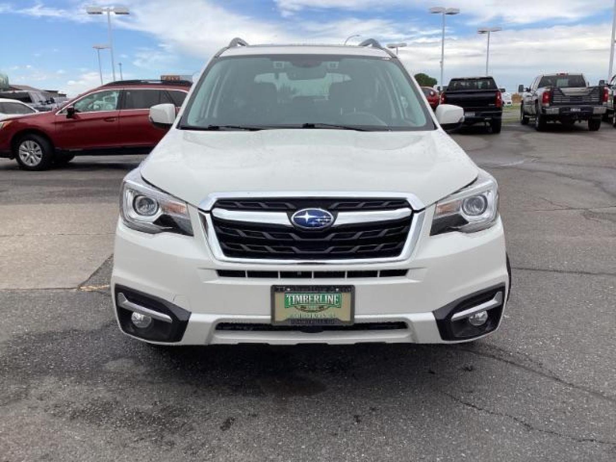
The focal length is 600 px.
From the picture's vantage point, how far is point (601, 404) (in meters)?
3.03

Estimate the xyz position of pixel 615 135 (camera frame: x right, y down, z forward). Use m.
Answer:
(9.70, -3.00, 18.80)

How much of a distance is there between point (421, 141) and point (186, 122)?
159 cm

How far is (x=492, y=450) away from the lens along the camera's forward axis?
8.73ft

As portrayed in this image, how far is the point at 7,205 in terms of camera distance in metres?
8.64

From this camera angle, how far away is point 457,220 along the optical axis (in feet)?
9.45

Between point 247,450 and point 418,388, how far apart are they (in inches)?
40.4

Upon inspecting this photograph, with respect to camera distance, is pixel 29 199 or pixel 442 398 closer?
pixel 442 398

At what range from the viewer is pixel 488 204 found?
3.01m

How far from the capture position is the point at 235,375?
3.37 m

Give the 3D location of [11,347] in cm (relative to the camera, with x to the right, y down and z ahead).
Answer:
(-187, 74, 376)

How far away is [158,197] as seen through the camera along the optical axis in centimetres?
291

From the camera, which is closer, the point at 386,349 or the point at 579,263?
the point at 386,349

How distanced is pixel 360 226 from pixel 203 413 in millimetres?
1225

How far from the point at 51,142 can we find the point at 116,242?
35.0ft

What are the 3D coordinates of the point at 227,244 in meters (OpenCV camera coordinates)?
(-0.37, 0.06, 2.76)

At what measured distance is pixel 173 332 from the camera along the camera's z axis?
9.34 ft

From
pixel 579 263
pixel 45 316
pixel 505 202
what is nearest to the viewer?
pixel 45 316

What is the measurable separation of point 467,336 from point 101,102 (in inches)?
442

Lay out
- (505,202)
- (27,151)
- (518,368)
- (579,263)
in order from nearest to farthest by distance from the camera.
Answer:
(518,368) → (579,263) → (505,202) → (27,151)

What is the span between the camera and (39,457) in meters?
2.62

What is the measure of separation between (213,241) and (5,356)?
1820mm

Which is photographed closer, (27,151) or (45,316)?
(45,316)
